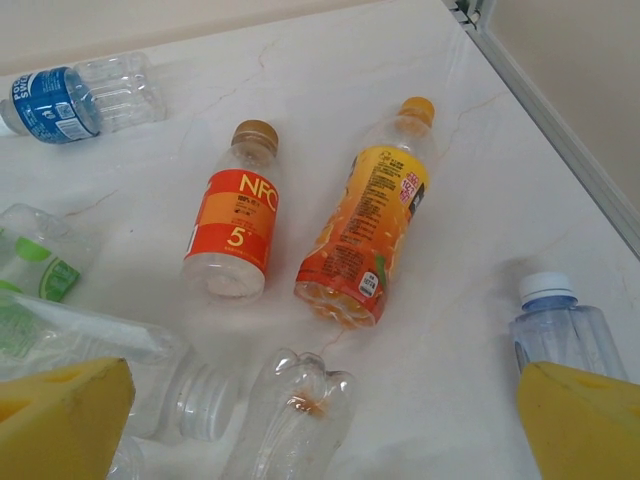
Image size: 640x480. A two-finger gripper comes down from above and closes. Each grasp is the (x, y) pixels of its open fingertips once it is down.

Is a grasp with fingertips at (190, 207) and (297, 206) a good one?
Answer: Yes

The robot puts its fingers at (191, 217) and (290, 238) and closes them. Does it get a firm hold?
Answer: Yes

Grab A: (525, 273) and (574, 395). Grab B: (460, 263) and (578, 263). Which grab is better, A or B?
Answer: A

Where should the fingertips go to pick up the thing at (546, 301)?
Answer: [[521, 273], [591, 397]]

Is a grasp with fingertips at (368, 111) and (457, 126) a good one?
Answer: No

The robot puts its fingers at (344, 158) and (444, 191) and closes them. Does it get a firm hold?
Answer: Yes

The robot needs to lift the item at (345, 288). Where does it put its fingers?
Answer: [[335, 178], [433, 211]]

